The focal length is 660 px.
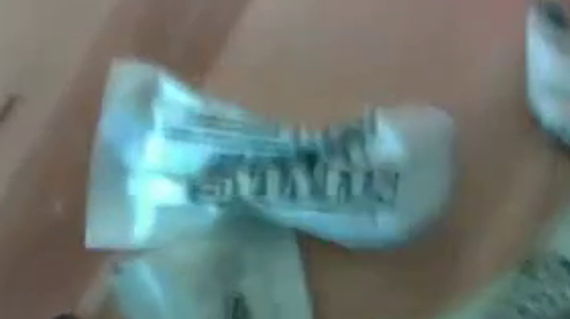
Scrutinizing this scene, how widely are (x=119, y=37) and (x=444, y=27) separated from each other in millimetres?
52

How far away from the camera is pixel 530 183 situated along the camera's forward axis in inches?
4.77

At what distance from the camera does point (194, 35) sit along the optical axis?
0.101 m

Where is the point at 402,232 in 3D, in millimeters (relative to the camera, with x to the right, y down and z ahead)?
(19, 12, 113)

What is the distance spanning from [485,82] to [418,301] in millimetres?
38

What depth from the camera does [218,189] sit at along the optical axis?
10.1cm

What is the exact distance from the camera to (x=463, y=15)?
0.380ft

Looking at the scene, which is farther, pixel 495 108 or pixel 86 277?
pixel 495 108

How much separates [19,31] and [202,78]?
0.028 m

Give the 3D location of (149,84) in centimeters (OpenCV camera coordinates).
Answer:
(-2.0, -1.1, 9.8)

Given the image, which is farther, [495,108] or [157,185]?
[495,108]

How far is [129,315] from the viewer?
98 millimetres

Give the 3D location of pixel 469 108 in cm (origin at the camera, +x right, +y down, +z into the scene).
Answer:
(2.9, -0.8, 11.7)

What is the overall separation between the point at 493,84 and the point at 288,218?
0.136 feet

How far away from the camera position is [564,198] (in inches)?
4.86

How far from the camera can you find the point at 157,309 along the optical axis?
99mm

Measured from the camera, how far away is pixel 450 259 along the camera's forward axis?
4.59 inches

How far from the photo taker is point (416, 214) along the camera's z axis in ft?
0.372

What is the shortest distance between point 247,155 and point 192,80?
0.014 metres

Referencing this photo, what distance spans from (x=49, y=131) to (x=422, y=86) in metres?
0.060
